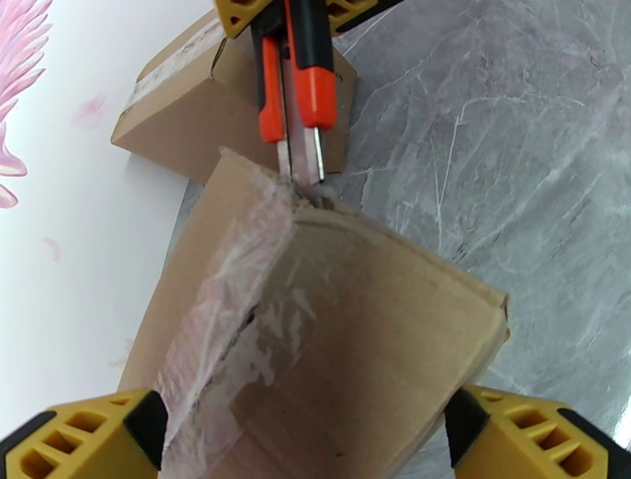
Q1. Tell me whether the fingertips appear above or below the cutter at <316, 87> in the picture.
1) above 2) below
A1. 2)

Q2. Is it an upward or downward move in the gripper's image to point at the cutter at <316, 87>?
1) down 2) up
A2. 2)

